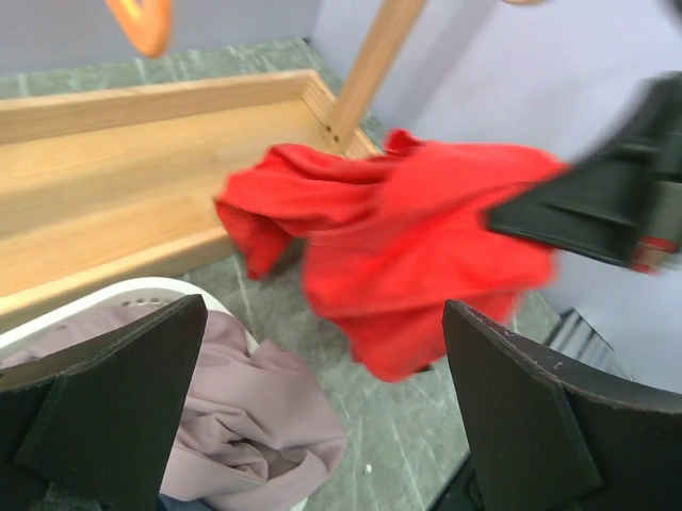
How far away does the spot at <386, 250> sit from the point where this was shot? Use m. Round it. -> 0.28 m
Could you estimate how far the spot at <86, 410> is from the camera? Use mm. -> 81 mm
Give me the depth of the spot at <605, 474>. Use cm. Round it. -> 6 cm
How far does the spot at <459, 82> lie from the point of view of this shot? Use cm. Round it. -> 67 cm
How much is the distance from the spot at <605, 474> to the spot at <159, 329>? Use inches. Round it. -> 4 in
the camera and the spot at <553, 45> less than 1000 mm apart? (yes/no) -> Yes
